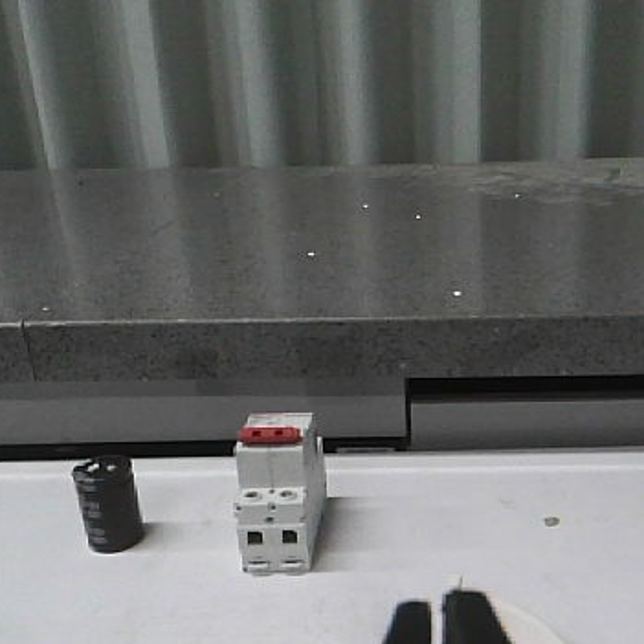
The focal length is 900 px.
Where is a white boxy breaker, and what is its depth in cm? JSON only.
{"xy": [277, 450], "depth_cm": 45.9}
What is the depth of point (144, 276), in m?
0.64
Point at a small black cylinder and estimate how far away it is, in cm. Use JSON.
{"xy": [105, 487], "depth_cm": 48.2}
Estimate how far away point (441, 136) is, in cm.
103.2
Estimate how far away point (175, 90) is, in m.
1.02
